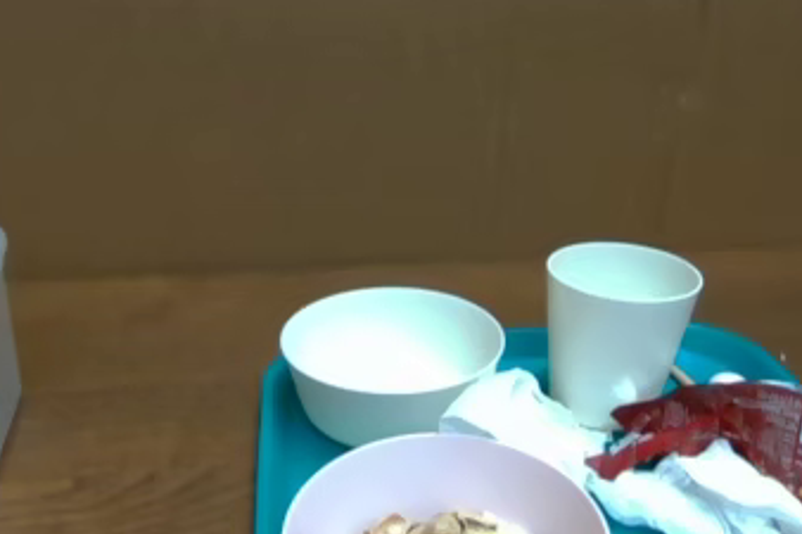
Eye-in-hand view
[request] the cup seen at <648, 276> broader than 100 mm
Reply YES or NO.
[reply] NO
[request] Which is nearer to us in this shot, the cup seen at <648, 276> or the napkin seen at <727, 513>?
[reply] Going with the napkin.
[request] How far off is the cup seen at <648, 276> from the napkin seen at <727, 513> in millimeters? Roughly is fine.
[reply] roughly 144 mm
